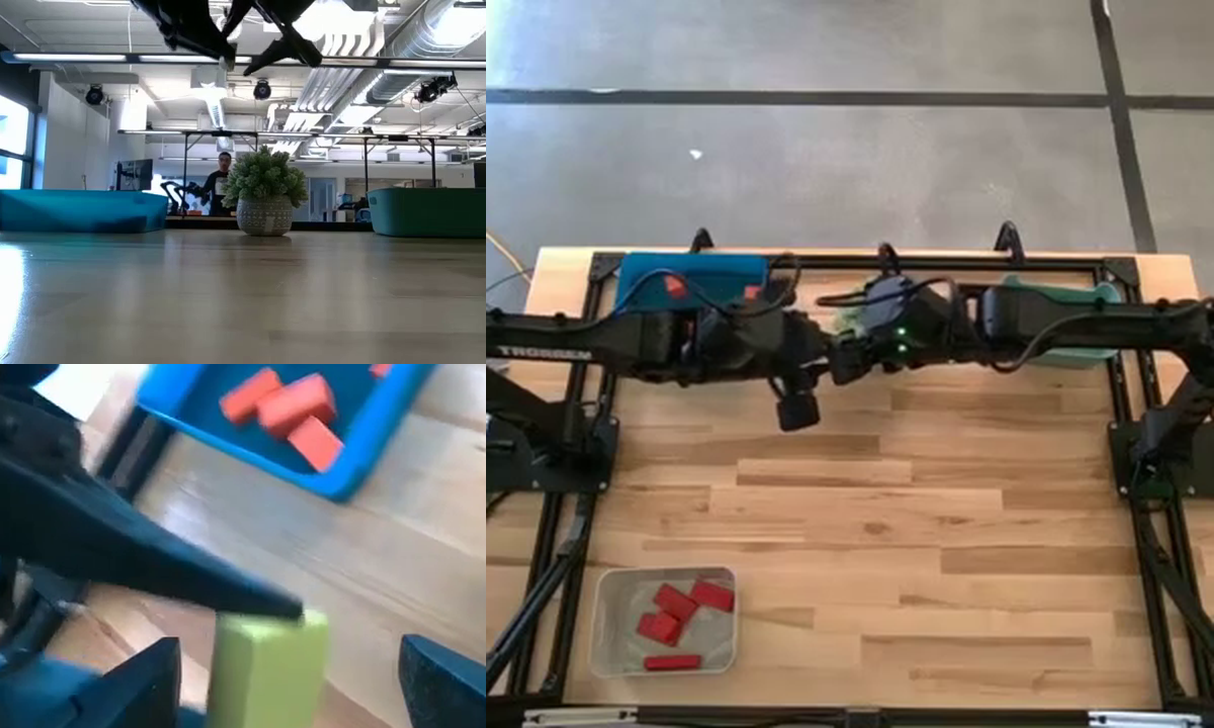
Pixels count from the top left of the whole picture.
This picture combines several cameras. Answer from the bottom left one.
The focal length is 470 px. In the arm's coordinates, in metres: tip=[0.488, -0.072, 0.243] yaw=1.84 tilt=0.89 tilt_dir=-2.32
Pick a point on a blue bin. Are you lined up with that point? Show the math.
Blue bin: pixel (414, 372)
Spot straight below the gripper: (295, 652)
Error right in the image ≈ 0.002 m
Error up in the image ≈ 0.255 m
Image right, in the arm's axes = (cos(yaw), sin(yaw)) = (cos(1.84), sin(1.84)) = (-0.266, 0.964)
Image up, in the arm's axes = (-sin(yaw), cos(yaw)) = (-0.964, -0.266)
Move = error right × image right + error up × image up = 0.002 × (-0.266, 0.964) + 0.255 × (-0.964, -0.266) = (-0.246, -0.066) m
New position = tip + move = (0.488, -0.072) + (-0.246, -0.066) = (0.242, -0.138) m
Distance to move = √((-0.246)² + (-0.066)²) = 0.255 m
Lined up (within 0.02 m)? 0.255 ≥ 0.02, so no
